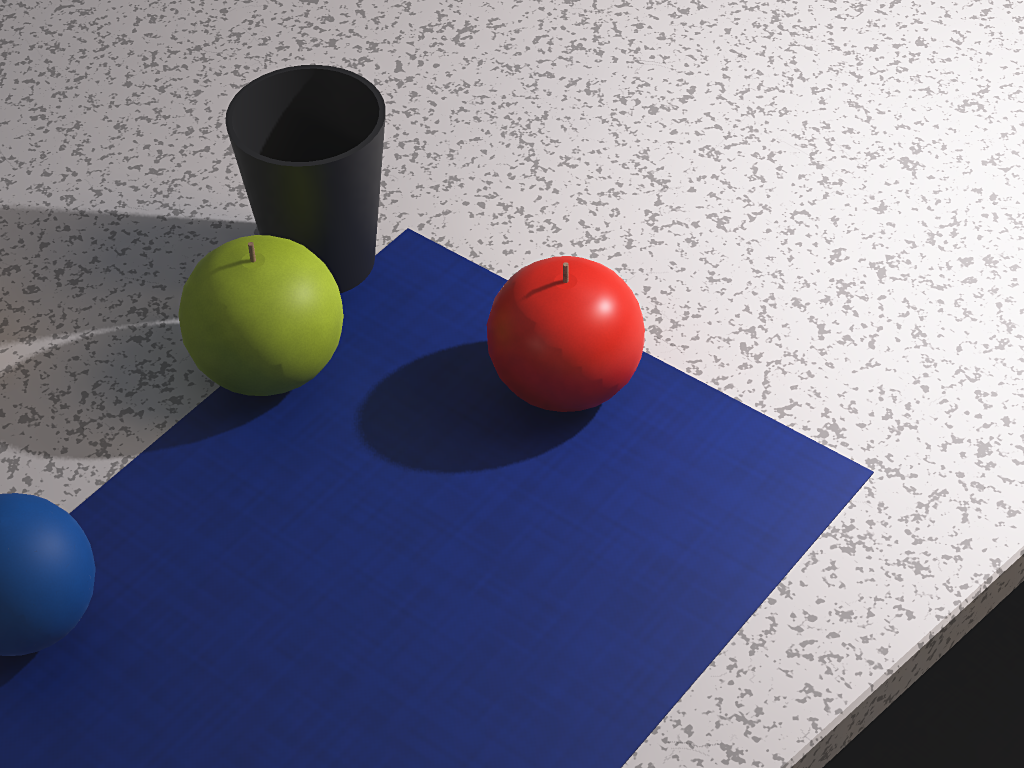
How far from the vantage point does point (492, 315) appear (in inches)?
36.26

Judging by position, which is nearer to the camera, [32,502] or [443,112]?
[32,502]

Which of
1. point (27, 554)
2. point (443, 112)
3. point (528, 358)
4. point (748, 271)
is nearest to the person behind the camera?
point (27, 554)

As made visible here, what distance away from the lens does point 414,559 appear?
0.885m

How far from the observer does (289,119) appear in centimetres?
98.8

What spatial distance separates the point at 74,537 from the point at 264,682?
0.098 m

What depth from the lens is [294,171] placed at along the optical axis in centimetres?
92.7

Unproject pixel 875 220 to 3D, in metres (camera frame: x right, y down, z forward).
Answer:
(0.184, -0.083, 1.032)

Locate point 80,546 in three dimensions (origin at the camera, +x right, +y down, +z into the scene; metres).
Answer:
(-0.176, 0.066, 0.832)

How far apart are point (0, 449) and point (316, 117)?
0.219 meters

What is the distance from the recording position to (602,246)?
102.2cm

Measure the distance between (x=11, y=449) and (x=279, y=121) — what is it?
0.202 meters

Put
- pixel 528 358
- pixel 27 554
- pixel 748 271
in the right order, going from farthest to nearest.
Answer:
1. pixel 748 271
2. pixel 528 358
3. pixel 27 554

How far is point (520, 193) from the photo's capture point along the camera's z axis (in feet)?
3.448

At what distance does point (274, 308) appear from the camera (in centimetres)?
90.6

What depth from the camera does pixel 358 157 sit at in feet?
3.066

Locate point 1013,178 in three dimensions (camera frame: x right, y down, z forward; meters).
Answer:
(0.258, -0.106, 1.053)

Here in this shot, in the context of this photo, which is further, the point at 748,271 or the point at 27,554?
the point at 748,271

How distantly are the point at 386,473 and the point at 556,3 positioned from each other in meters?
0.363

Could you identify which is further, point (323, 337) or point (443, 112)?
point (443, 112)

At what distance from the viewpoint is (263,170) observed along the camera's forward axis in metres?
0.933

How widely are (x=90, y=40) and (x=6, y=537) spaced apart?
42.1 cm

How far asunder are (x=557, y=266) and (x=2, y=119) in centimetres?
35.8
